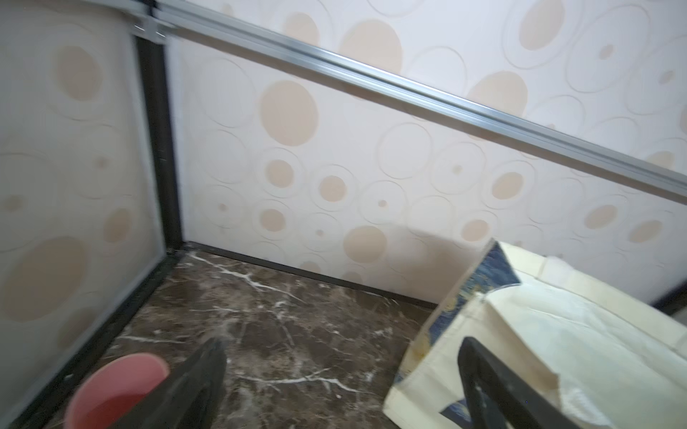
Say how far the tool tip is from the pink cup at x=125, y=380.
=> roughly 33.1 centimetres
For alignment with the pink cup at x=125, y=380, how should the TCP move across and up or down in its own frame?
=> 24.7 centimetres to the left and 19.6 centimetres down
